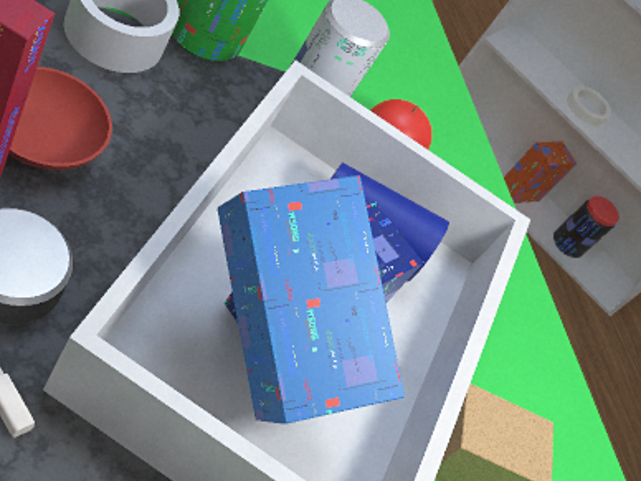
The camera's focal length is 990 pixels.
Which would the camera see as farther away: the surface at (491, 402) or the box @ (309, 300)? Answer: surface at (491, 402)
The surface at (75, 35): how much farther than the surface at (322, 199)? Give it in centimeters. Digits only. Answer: 21
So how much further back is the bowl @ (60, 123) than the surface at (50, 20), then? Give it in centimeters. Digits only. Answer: 19
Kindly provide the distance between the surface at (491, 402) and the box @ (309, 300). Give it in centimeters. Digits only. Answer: 22
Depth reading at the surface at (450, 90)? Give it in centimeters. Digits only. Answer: 112
